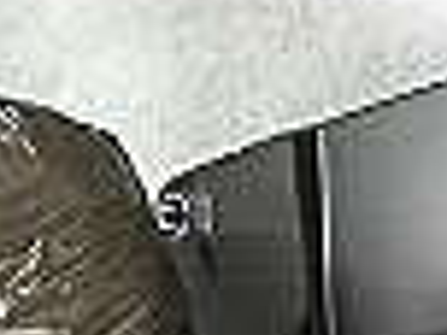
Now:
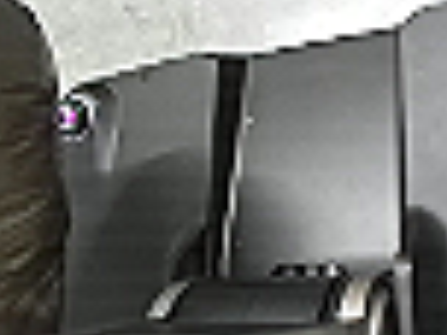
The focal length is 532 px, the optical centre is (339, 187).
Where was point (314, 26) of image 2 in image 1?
[434, 30]
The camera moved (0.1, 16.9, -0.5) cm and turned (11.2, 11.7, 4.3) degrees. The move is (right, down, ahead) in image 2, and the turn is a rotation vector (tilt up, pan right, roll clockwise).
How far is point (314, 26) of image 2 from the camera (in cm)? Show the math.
Same point in image 1: (434, 30)
Lens distortion: small
Corrected for the turn = (434, 30) rotated by (-11.2, -11.7, -4.3) degrees = (315, 137)
Disparity in y = 137 - 26 = 111 px
Pixels from centre = 137 - 187 = -50 px
Depth = (focal length * move down - pixels from centre * move ahead) / disparity = (532 * 16.9 - (-50) * (-0.5)) / 111 = (8990.8 - 25) / 111 = 8965.8 / 111 = 80.8 cm
